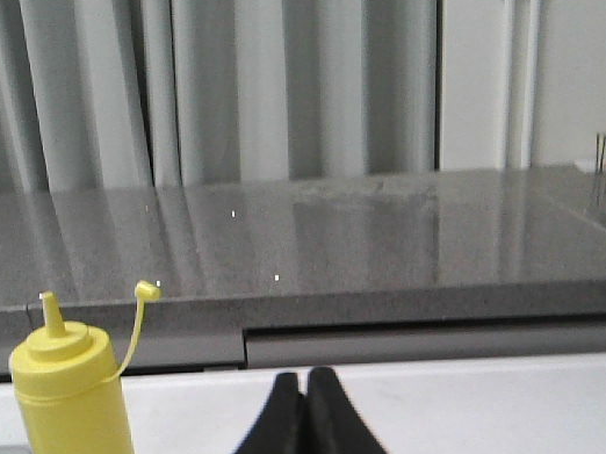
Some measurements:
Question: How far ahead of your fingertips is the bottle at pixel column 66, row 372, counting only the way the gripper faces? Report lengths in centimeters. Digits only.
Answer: 20.3

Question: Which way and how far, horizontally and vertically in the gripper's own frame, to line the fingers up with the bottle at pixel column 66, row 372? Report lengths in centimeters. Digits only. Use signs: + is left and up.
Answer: (14.8, -11.6)

